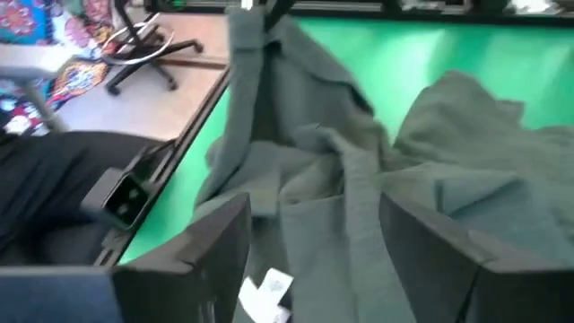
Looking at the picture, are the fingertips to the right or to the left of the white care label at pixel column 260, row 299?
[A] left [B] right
B
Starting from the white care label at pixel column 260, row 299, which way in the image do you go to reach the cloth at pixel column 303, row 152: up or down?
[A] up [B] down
A
